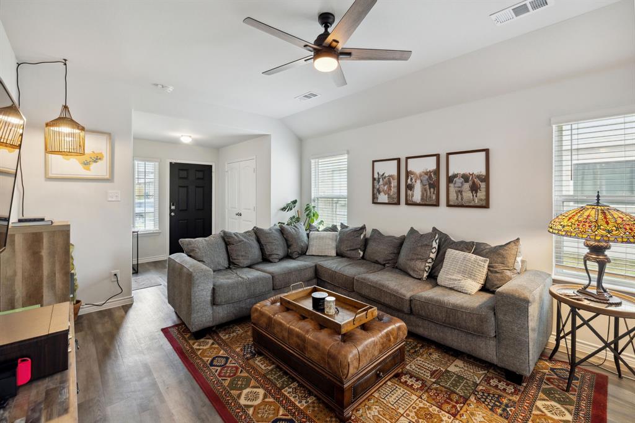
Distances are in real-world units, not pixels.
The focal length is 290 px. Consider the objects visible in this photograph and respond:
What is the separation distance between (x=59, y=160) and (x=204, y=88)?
1791mm

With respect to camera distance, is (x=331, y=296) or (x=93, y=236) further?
(x=93, y=236)

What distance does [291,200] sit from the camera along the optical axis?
5340mm

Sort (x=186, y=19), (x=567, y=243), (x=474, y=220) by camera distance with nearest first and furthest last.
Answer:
(x=186, y=19) → (x=567, y=243) → (x=474, y=220)

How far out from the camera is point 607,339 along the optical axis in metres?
2.39

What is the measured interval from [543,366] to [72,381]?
3.04 metres

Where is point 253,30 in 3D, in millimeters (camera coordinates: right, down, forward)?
(-525, -1497, 2402)

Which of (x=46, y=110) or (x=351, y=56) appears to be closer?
(x=351, y=56)

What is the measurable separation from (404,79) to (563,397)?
124 inches

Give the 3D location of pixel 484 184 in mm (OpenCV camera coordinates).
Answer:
(1798, -295, 3139)

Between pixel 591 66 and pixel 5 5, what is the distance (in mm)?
4517

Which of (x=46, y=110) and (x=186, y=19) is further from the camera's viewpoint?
(x=46, y=110)

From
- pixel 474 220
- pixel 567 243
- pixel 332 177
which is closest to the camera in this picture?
pixel 567 243

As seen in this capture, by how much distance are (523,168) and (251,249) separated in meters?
3.05

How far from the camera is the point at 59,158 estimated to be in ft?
10.3

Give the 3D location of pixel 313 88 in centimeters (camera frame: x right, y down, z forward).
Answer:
(-5, -155, 366)

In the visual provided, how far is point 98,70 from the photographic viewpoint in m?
3.18

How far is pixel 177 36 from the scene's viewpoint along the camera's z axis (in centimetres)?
249

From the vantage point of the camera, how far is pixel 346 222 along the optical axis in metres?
4.68

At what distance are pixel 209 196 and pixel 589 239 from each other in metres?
6.30

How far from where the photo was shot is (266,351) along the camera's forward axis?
2.36m

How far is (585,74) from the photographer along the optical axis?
2.49 m

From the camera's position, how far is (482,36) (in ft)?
7.98
